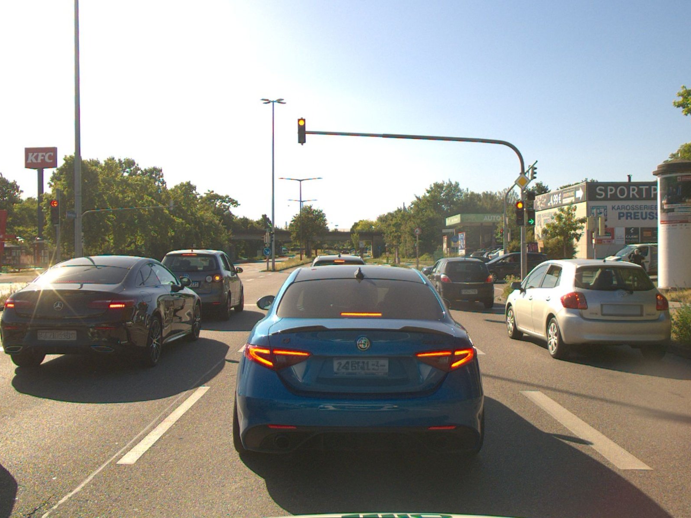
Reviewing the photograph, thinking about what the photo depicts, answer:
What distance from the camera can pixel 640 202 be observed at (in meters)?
55.2

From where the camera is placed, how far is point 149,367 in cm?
941

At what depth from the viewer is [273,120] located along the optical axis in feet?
202

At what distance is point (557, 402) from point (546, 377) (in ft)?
5.47

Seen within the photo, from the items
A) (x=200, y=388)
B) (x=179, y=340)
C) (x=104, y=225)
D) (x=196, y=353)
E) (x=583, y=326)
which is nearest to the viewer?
(x=200, y=388)

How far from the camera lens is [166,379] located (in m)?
8.55

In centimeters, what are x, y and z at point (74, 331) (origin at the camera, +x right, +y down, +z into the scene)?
(-331, 85, 860)

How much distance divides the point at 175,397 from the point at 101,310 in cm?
186

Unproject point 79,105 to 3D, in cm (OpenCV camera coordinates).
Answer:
(-972, -534, 2570)

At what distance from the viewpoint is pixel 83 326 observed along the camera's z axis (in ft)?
28.1

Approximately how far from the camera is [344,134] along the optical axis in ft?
81.0

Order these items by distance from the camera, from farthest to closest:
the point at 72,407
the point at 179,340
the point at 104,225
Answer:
the point at 104,225 → the point at 179,340 → the point at 72,407

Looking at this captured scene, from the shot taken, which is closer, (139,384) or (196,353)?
(139,384)

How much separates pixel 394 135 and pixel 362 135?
113cm

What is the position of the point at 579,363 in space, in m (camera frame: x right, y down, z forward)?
(3.45, 1.47, 10.20)

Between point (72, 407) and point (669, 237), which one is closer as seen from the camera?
point (72, 407)

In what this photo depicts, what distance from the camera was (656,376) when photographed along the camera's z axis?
29.8 feet

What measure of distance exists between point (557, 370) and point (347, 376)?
582 centimetres

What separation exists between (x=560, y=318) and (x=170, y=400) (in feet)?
20.4

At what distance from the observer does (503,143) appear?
81.2ft

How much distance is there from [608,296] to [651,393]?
2395 millimetres

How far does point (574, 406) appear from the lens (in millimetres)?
7173

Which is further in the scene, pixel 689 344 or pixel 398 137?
pixel 398 137
